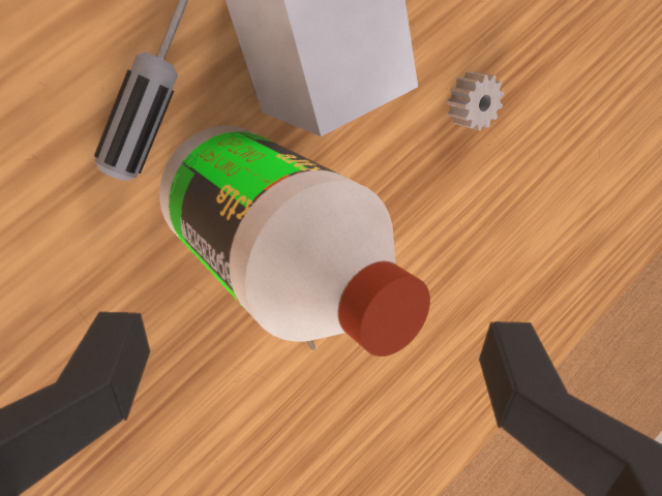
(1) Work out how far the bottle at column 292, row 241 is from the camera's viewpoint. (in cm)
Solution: roughly 18.8 cm
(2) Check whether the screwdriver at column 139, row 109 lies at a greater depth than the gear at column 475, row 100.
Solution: no
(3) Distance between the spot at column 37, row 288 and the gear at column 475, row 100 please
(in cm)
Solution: roughly 27.2 cm
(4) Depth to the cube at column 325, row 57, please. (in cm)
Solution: roughly 22.7 cm
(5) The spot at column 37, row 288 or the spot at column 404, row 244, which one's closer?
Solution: the spot at column 37, row 288
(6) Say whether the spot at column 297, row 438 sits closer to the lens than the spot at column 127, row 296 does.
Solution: no
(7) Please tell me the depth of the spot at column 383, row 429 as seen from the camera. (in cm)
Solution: roughly 45.5 cm
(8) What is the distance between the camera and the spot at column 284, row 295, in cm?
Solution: roughly 19.1 cm
